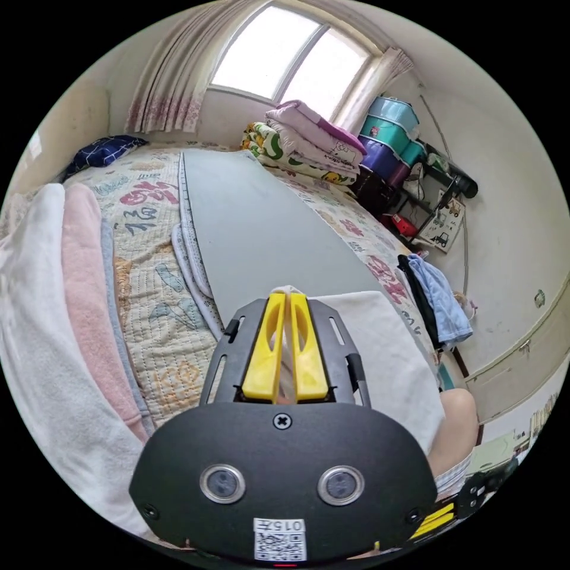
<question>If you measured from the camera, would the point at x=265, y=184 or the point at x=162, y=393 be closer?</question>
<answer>The point at x=162, y=393</answer>
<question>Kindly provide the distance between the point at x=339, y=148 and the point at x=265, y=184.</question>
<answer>91.4 cm</answer>
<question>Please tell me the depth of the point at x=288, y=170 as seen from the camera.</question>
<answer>109.2 cm</answer>
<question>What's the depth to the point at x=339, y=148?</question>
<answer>102.6 cm</answer>
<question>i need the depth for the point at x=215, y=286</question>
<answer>27.1 cm</answer>
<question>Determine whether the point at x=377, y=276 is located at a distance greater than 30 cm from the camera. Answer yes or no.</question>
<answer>Yes</answer>
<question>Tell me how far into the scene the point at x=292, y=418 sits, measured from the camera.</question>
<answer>4.6 cm</answer>
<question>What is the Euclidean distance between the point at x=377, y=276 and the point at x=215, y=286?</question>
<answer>56.9 cm</answer>
